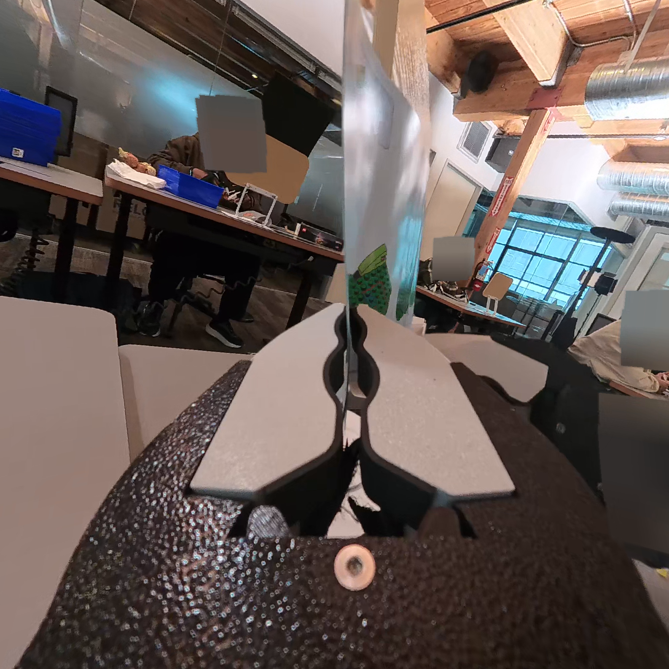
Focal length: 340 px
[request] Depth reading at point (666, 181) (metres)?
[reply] 3.90 metres
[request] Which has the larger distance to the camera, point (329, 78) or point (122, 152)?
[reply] point (329, 78)
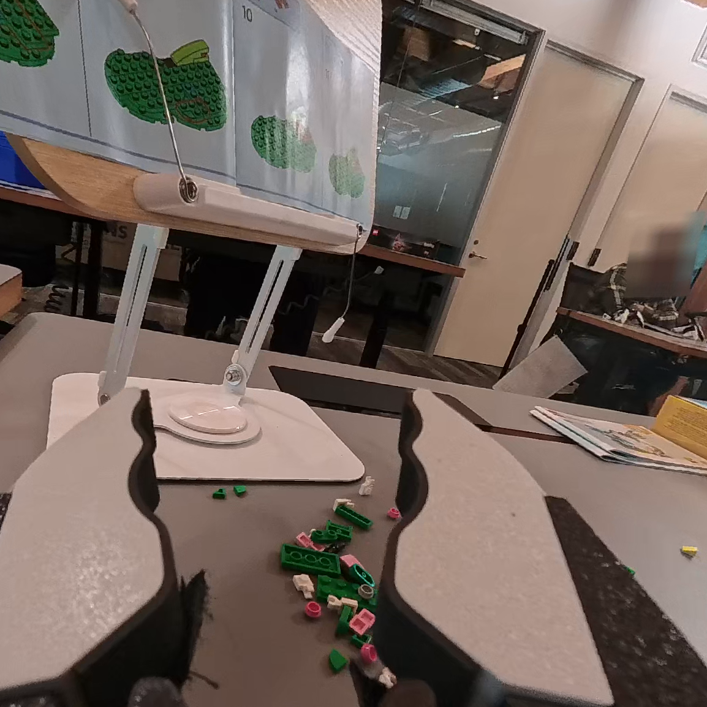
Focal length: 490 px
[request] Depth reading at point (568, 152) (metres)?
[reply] 4.57 metres
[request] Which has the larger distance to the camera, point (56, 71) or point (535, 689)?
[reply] point (56, 71)
